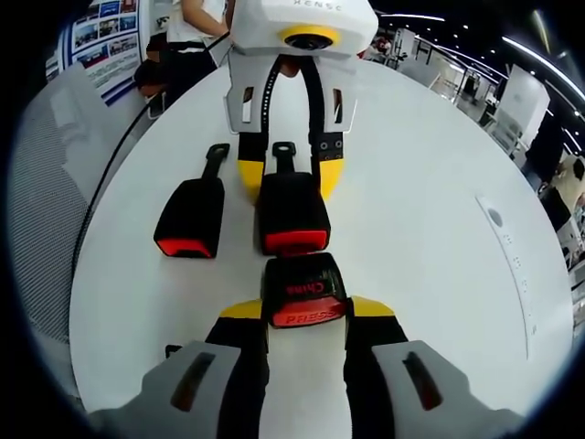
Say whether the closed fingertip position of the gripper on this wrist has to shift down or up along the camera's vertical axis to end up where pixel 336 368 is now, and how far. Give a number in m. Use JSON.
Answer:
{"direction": "down", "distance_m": 0.040}

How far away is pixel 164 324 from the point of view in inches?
4.12

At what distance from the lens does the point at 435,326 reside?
118 millimetres

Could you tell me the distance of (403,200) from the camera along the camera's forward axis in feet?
0.649

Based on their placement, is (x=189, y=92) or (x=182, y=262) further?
(x=189, y=92)

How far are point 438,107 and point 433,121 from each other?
8.93 inches

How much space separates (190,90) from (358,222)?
2.098 ft

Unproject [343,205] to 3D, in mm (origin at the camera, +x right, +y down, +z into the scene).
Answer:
(42, -14, 189)

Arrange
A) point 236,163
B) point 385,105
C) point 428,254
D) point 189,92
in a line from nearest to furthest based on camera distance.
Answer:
point 428,254
point 236,163
point 385,105
point 189,92

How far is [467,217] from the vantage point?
0.638 ft

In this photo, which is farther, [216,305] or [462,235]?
[462,235]

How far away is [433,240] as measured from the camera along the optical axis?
0.172 meters

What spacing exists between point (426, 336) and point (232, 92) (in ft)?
0.795

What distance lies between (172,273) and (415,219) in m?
0.241

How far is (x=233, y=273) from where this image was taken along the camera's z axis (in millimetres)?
138

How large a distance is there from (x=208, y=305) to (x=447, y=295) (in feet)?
0.681

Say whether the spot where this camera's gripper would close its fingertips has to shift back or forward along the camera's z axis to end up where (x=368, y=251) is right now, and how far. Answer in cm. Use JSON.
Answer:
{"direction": "forward", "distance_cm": 3.5}

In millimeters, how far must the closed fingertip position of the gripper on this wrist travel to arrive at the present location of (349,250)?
62

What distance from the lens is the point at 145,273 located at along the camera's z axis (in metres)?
0.126

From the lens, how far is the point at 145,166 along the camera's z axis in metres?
0.209

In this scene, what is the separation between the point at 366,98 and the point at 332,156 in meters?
0.350

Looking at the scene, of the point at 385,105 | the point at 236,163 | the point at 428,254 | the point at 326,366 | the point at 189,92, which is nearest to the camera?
the point at 326,366

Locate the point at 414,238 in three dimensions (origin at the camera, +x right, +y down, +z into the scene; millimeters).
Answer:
(115, 19, 172)

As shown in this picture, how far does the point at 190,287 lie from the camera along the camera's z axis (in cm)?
12.7

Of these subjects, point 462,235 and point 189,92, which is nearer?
point 462,235

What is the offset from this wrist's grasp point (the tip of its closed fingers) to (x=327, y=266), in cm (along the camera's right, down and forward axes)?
(1.4, -3.0, 0.1)

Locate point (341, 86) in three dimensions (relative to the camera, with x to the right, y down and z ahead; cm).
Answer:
(3.2, -10.3, 12.3)
